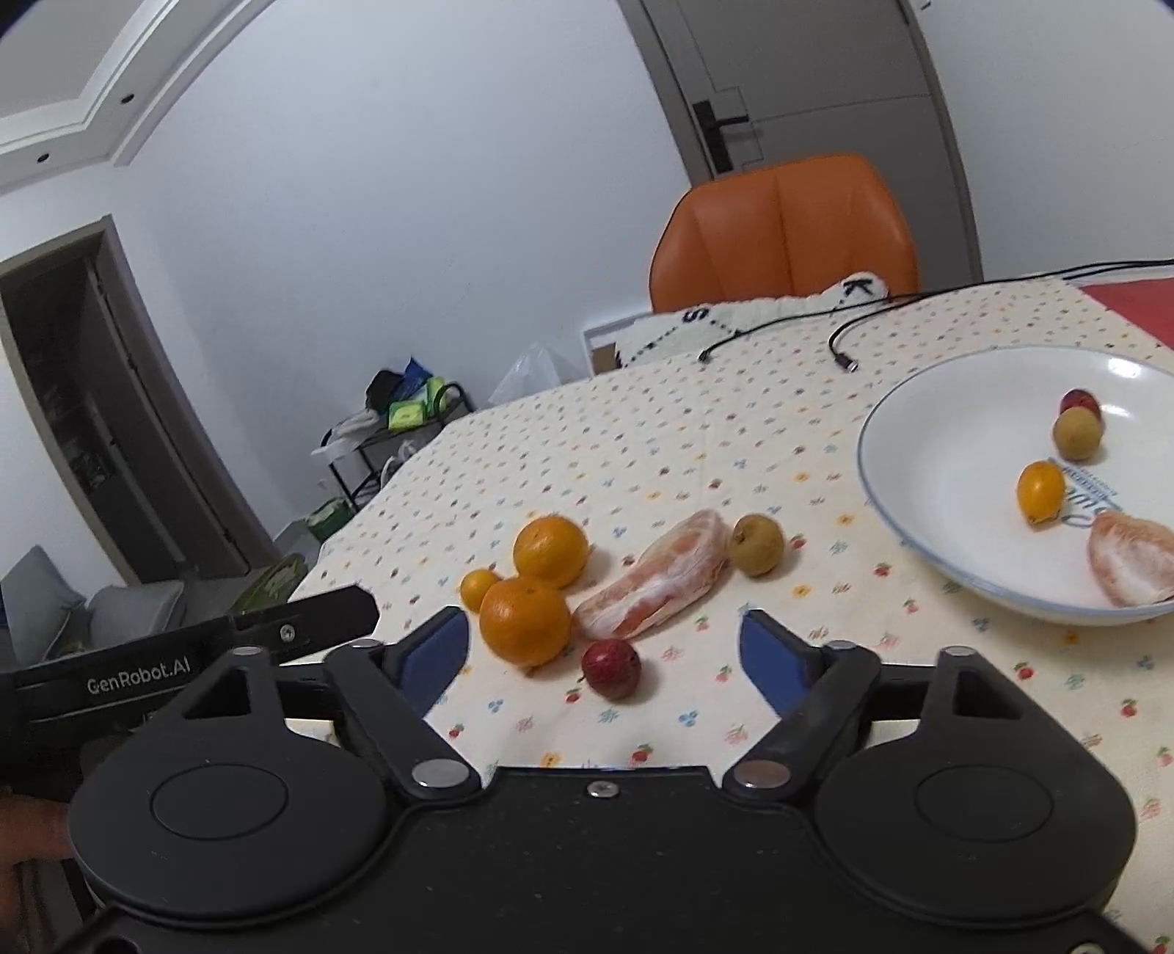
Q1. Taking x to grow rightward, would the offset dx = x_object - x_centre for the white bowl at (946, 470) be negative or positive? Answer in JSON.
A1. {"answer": "positive"}

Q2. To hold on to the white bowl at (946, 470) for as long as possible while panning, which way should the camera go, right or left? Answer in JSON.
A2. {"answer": "right"}

